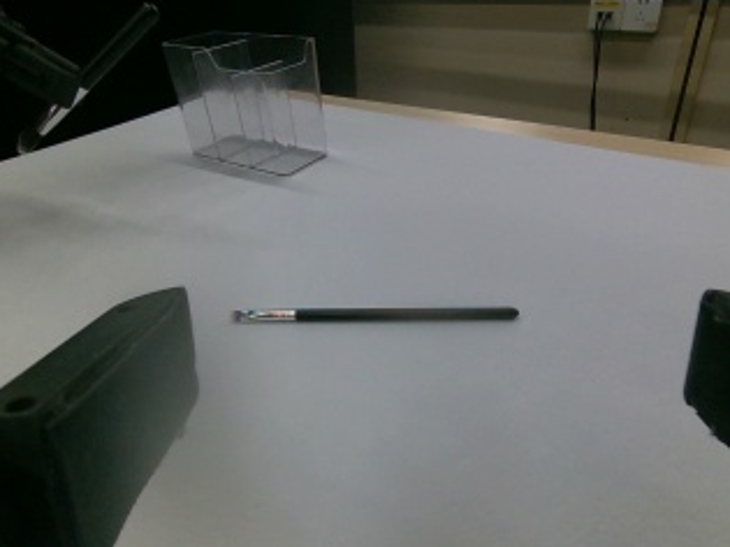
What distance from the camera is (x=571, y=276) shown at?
27.7cm

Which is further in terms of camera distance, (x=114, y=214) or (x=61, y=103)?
(x=114, y=214)

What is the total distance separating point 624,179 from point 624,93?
1.18m

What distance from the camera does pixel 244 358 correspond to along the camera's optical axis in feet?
0.81

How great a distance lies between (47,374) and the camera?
2.46 inches

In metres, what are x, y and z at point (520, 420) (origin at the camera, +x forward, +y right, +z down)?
(0.201, 0.063, 0.060)

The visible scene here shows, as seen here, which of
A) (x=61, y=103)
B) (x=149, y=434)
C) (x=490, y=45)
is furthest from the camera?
(x=490, y=45)

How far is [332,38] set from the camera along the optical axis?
1315 millimetres

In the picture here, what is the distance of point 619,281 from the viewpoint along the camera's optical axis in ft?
0.88

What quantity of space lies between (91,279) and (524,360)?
0.864ft

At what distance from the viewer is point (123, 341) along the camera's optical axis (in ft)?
0.23

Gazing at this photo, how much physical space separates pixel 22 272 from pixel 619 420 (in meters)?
0.36

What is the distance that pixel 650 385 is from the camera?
207 mm

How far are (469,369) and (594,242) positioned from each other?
13.6cm

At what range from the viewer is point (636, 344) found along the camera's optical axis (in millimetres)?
228

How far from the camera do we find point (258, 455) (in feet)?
0.66

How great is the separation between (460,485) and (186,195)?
327 millimetres

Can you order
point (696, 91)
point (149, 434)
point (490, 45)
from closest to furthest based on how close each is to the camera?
1. point (149, 434)
2. point (696, 91)
3. point (490, 45)

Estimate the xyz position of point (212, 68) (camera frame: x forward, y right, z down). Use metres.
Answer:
(0.409, -0.122, -0.165)

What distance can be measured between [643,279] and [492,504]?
163 mm

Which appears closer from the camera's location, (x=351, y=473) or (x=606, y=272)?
(x=351, y=473)

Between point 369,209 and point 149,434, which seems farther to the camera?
point 369,209

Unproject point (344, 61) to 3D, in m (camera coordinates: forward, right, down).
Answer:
(1.385, -0.056, -0.584)
